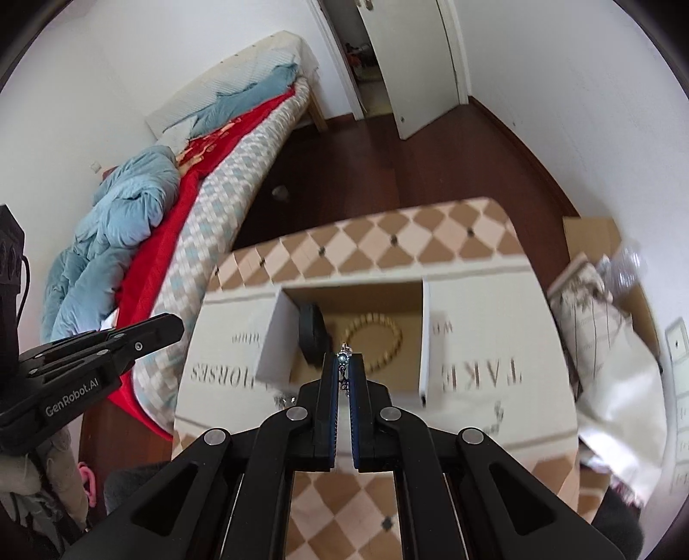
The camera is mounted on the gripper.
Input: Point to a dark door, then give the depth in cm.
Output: I can't tell, because I don't see any dark door.
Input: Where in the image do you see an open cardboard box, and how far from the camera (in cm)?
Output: (424, 327), 23.9 cm
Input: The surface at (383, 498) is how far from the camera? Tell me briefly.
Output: Estimated at 21.8 cm.
